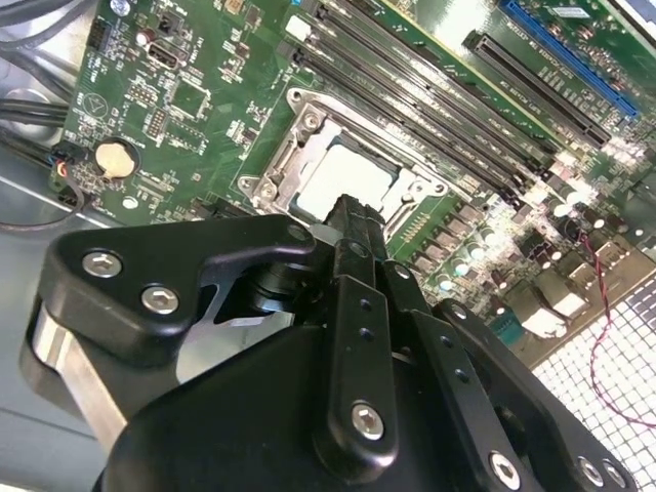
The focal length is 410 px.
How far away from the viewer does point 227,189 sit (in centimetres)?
23.1

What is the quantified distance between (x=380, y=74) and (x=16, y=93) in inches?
7.68

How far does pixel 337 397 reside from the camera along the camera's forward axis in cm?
6.4

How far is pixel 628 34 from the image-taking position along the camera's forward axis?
128mm

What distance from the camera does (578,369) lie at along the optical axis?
234mm

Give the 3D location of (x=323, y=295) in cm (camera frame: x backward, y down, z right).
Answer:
(-10.3, 1.3, -0.1)

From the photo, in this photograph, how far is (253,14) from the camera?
0.18 meters

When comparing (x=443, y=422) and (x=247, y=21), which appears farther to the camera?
(x=247, y=21)

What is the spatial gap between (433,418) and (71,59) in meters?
0.24

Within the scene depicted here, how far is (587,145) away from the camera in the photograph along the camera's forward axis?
21.8 centimetres

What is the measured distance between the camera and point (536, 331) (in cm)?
25.2

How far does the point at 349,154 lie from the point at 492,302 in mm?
146

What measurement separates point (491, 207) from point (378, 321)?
0.581 feet

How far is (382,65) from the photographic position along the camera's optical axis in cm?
19.4

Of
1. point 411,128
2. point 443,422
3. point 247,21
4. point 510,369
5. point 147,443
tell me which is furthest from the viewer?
point 411,128

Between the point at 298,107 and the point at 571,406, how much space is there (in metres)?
0.22

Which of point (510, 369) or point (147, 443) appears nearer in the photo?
point (147, 443)

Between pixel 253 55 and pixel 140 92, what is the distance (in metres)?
0.06

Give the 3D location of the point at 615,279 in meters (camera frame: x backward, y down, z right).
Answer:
(-0.237, 0.021, 0.171)

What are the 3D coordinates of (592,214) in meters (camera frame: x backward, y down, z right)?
(-0.234, -0.017, 0.155)

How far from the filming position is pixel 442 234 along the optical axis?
24.3 cm

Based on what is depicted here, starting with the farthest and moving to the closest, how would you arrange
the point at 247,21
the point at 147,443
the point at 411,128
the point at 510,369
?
the point at 411,128 > the point at 247,21 > the point at 510,369 > the point at 147,443

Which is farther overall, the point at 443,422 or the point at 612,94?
the point at 612,94
